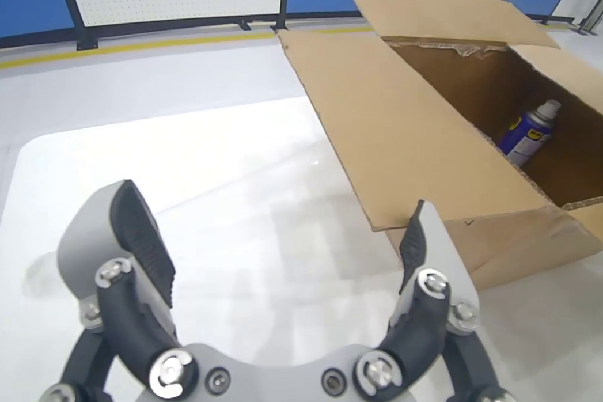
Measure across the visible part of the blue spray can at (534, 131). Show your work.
True span ≈ 4.2 cm
Edges: (519, 118), (544, 141)
Span in pixels = √((544 − 519)² + (141 − 118)²) = 34 px
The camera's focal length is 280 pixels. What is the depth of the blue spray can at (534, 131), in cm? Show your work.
Depth = focal length × true span ÷ span in pixels = 280 × 4.2 ÷ 34 = 34.6 cm
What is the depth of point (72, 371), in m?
0.07
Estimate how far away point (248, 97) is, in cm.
167.4
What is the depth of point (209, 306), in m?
0.26
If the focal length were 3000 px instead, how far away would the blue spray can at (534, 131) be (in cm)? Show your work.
Depth = focal length × true span ÷ span in pixels = 3000 × 4.2 ÷ 34 = 370.6 cm
